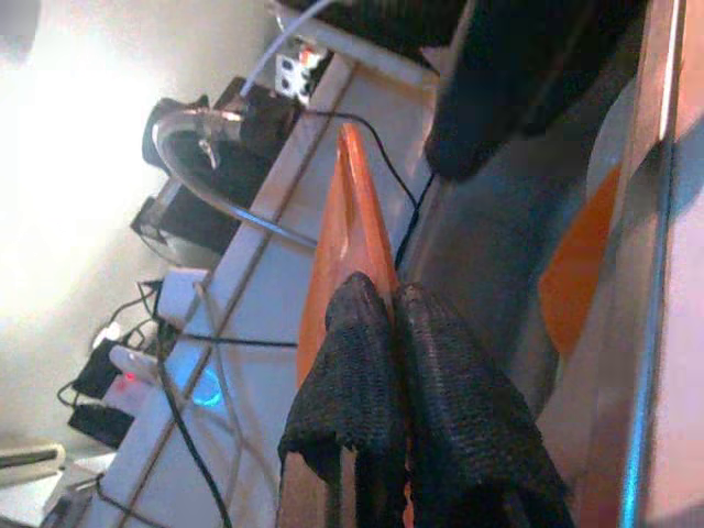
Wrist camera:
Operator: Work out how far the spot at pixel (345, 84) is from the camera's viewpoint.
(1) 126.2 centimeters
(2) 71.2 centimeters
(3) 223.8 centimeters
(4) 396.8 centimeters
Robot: (2) 71.2 centimeters
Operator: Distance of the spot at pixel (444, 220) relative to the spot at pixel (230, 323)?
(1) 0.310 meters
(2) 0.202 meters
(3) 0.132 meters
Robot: (1) 0.310 meters
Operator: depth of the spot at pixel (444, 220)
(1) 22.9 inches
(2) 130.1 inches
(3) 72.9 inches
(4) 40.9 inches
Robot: (1) 22.9 inches
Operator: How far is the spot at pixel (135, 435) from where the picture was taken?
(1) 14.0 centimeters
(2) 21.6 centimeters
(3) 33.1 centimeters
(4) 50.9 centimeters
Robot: (4) 50.9 centimeters
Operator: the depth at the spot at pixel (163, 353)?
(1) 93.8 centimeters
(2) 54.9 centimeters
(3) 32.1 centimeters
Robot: (2) 54.9 centimeters
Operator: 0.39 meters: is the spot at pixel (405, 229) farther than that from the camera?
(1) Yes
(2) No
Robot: (1) Yes
